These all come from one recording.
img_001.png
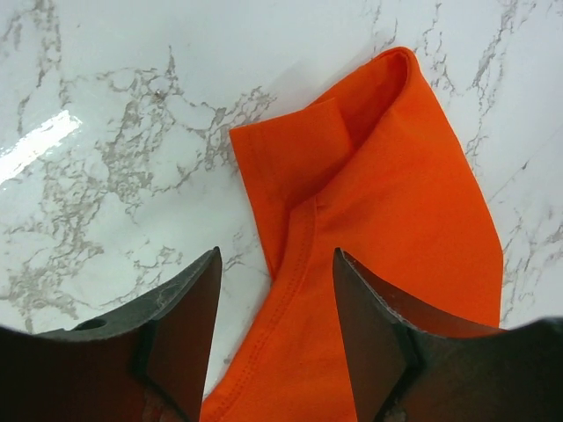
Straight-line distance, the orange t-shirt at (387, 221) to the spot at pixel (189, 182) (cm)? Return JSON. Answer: {"estimate_cm": 11.5}
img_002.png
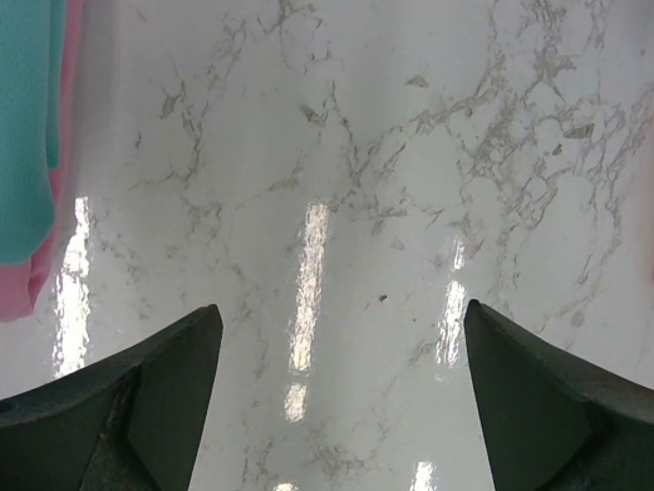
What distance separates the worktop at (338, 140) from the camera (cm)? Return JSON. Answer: {"estimate_cm": 26.4}
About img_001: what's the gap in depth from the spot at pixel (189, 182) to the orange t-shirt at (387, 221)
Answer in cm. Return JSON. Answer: {"estimate_cm": 2.9}
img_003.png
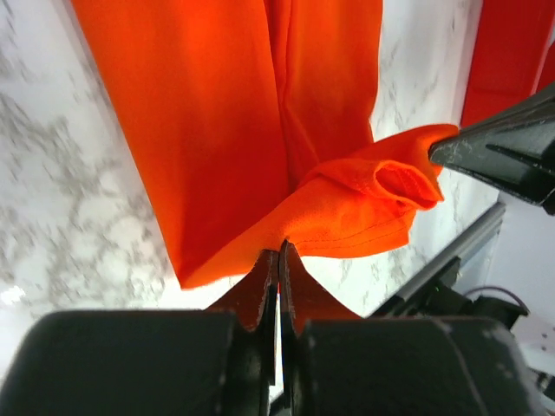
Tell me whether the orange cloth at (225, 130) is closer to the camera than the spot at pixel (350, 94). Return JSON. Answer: {"estimate": true}
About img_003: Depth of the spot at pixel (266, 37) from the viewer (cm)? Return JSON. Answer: {"estimate_cm": 21.7}
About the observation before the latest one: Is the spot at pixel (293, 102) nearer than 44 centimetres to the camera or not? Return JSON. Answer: {"estimate": true}
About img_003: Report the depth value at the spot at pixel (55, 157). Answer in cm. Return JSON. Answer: {"estimate_cm": 17.4}
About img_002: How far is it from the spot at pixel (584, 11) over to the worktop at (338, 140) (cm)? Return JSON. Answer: {"estimate_cm": 18.2}
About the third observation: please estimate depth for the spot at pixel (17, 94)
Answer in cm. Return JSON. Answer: {"estimate_cm": 15.6}
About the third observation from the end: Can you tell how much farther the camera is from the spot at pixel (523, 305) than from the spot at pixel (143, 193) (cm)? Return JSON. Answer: {"estimate_cm": 10.2}
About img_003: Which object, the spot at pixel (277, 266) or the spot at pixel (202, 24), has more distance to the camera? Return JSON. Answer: {"estimate": "spot at pixel (202, 24)"}
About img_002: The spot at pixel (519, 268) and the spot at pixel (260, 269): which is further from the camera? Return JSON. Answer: {"estimate": "spot at pixel (519, 268)"}
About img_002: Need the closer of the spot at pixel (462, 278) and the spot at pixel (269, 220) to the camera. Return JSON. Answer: {"estimate": "spot at pixel (269, 220)"}
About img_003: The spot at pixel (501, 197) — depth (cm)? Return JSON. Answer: {"estimate_cm": 73.3}
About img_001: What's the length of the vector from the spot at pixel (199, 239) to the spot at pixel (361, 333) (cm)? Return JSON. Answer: {"estimate_cm": 10.5}
